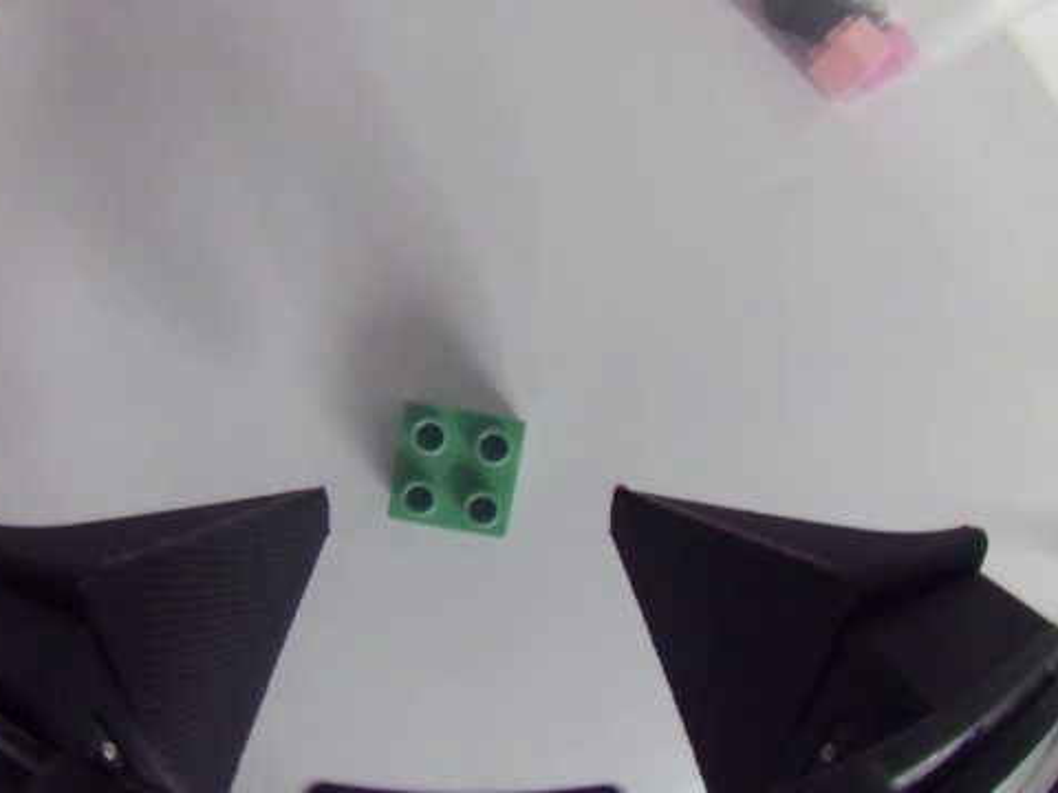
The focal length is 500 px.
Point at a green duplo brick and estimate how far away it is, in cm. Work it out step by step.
Pixel: (457, 468)
Edge pixels: (395, 458), (514, 479)
Size in the image = sqrt((514 - 395)^2 + (479 - 458)^2) = 121 px
Actual size: about 3.1 cm
Distance from the camera = focal length * actual size / size in the image = 500 * 3.1 / 121 = 12.8 cm
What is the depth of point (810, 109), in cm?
15.6
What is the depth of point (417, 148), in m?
0.151
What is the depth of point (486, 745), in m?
0.137
